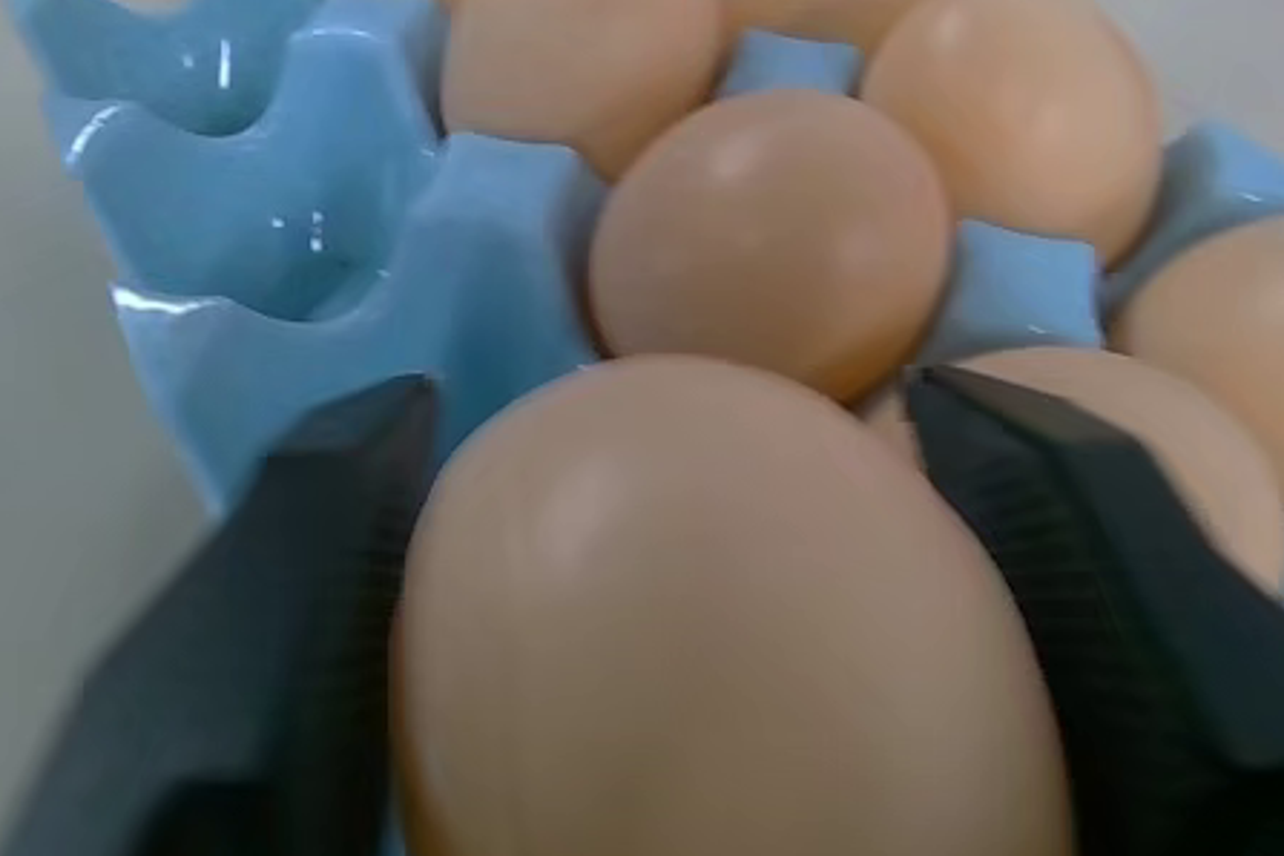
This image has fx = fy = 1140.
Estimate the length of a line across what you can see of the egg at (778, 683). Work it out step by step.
Real size ≈ 4.0 cm
Opposite edges: (394, 683), (1041, 683)
Size in the image = 1041 - 394 = 647 px
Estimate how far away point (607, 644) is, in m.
0.066
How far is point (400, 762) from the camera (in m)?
0.071
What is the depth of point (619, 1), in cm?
14.7
